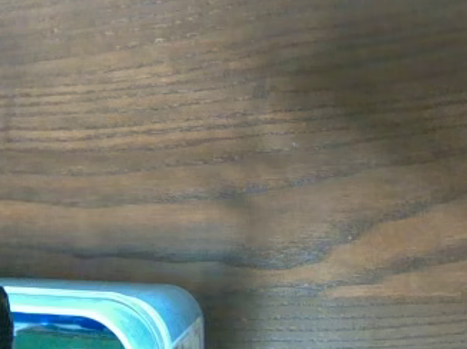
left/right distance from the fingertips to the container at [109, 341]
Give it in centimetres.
Left: 5.0 centimetres
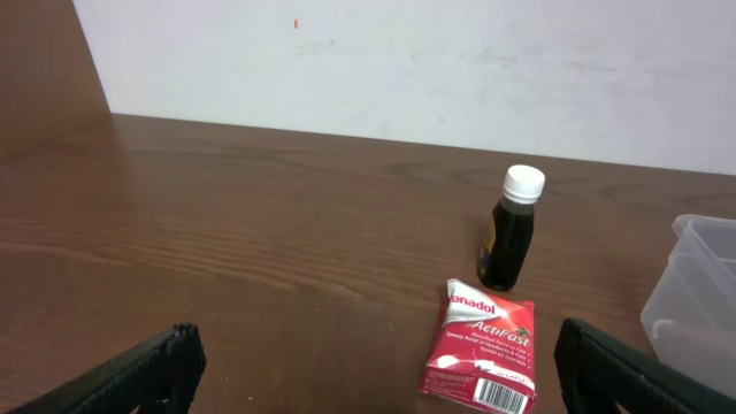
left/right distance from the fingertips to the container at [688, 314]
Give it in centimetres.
Right: 22.0 centimetres
